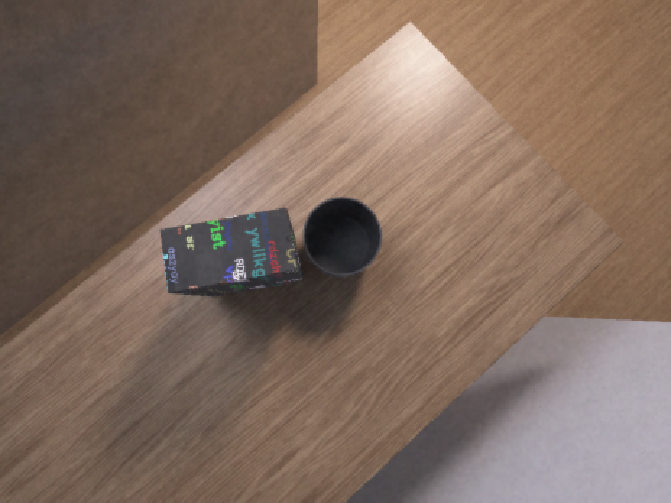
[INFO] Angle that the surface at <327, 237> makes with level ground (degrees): 0
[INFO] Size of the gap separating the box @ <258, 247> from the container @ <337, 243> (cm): 1.2
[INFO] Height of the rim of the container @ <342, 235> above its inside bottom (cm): 9.9
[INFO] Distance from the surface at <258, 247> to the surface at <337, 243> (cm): 27.0
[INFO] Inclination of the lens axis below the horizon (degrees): 83
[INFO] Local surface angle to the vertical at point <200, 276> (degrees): 90
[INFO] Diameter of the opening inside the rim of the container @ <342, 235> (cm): 11.3
